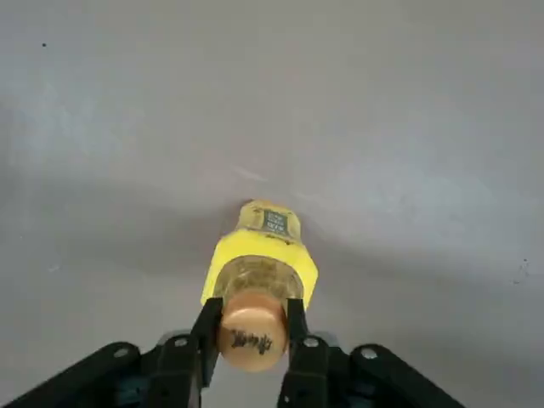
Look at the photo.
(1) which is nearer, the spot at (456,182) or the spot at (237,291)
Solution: The spot at (237,291).
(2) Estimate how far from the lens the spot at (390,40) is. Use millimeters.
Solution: 351 mm.
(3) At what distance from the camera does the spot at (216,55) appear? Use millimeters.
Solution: 337 mm.
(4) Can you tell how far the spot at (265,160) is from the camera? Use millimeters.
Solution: 348 mm.
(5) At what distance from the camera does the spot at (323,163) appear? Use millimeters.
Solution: 353 mm.
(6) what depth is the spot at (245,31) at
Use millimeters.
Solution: 338 mm.
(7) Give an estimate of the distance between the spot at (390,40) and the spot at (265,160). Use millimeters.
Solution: 187 mm.
